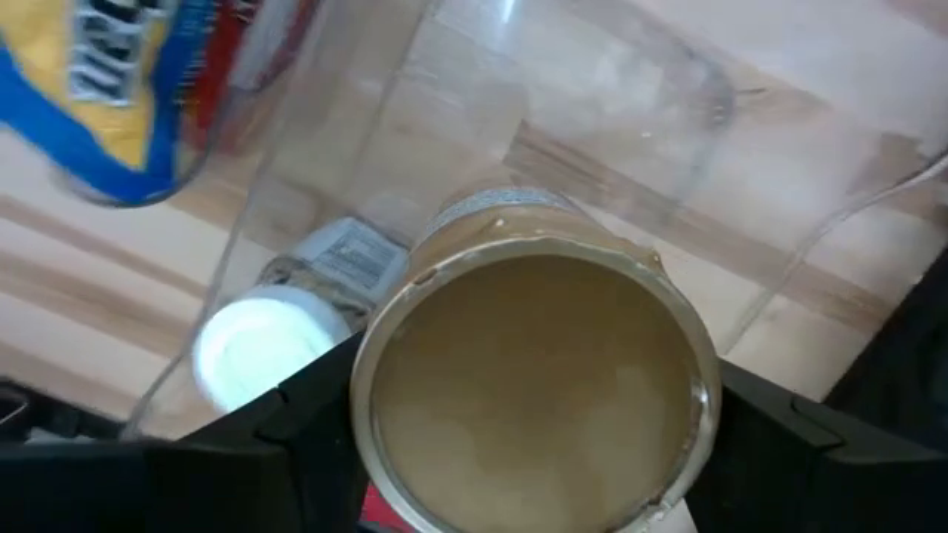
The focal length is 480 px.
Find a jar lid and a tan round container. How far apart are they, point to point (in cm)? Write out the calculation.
Jar lid: at (271, 332), depth ≈ 13.7 cm
Tan round container: at (538, 382), depth ≈ 8.1 cm
Offset in the image plane ≈ 6.9 cm
Depth offset = 13.7 - 8.1 = 5.6 cm
Straight-line distance = √(offset in the image plane² + depth offset²) = √(6.9² + 5.6²) = 8.9 cm
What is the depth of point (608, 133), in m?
0.225
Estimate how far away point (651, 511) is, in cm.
8.0
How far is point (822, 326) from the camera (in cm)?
24.8
